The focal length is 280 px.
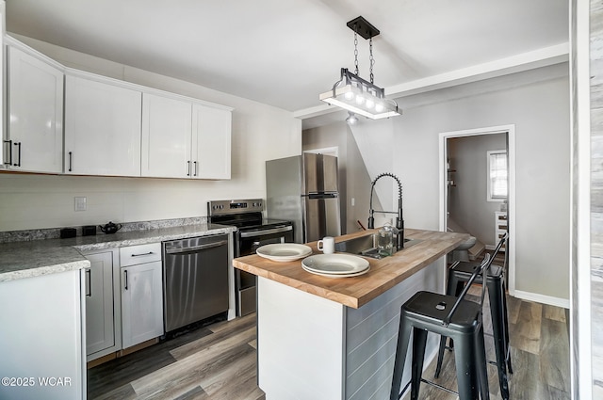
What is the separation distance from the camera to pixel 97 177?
2.54 meters

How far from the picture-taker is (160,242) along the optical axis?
2.40m

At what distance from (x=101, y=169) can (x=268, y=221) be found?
6.23 ft

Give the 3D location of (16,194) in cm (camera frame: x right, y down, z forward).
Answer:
(-222, -4, 215)

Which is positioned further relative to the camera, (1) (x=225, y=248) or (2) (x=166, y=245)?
(1) (x=225, y=248)

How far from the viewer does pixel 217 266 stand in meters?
2.78

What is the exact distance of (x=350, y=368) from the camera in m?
1.30

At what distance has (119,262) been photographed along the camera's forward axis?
7.14ft

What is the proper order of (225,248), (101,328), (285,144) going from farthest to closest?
(285,144) → (225,248) → (101,328)

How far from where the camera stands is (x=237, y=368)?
208 cm

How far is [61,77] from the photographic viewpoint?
2080mm

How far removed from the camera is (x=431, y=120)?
4008mm

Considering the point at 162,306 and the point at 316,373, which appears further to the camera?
the point at 162,306

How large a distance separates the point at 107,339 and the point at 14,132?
160cm

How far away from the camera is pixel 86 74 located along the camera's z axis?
2.21m

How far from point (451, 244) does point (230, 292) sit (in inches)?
86.2

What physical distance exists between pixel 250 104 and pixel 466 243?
3222 mm

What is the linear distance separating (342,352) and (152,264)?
1835 mm

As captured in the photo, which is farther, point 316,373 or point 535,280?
point 535,280

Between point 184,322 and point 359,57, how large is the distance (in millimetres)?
2980

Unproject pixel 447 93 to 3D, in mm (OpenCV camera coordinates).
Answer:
(1882, -1376, 3562)

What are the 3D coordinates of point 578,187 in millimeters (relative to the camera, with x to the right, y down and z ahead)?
(1049, -46, 1042)

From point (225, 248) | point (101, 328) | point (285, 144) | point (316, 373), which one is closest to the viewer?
point (316, 373)
